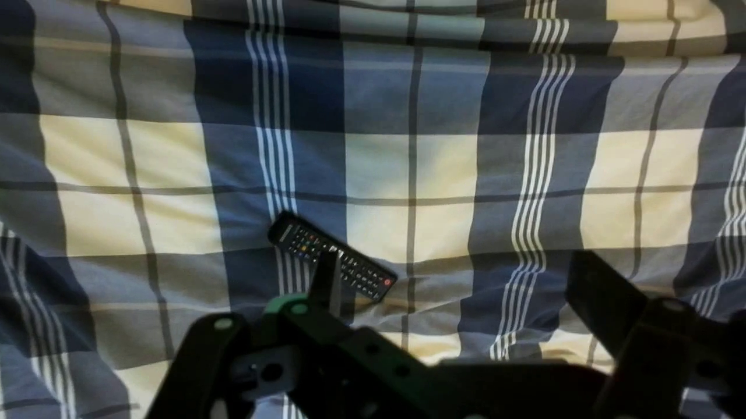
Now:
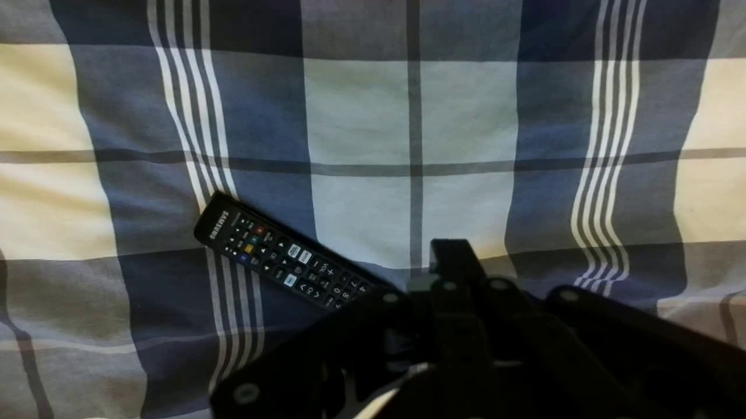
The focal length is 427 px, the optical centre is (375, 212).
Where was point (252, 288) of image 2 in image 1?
[304, 273]
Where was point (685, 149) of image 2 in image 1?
[587, 188]
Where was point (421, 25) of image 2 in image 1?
[417, 113]
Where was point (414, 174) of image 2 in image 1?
[411, 204]
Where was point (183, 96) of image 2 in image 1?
[270, 155]
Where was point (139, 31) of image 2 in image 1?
[247, 118]
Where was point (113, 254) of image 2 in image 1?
[220, 250]
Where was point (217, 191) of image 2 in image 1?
[284, 211]
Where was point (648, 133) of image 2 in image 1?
[561, 178]
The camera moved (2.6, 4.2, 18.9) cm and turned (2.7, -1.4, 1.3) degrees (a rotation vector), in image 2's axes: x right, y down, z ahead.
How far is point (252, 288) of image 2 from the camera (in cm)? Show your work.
Match in image 1: (304, 273)
Lens distortion: small
Without the rotation = (304, 273) rotated by (-2.7, 1.4, -1.3) degrees = (316, 295)
Disparity in x = 316 - 252 = 64 px
Pixels from centre = 316 - 375 = -59 px
Depth = (focal length * move right - pixels from centre * move ahead) / disparity = (427 * 2.6 - (-59) * 18.9) / 64 = (1110.2 - (-1115.1)) / 64 = 2225.3 / 64 = 34.8 cm
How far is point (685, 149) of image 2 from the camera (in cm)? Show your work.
Match in image 1: (587, 188)
Lens distortion: small
Without the rotation = (587, 188) rotated by (-2.7, 1.4, -1.3) degrees = (599, 203)
Disparity in x = 599 - 685 = -86 px
Pixels from centre = 599 - 375 = 224 px
Depth = (focal length * move right - pixels from centre * move ahead) / disparity = (427 * 2.6 - 224 * 18.9) / (-86) = (1110.2 - 4233.6) / (-86) = -3123.4 / (-86) = 36.3 cm
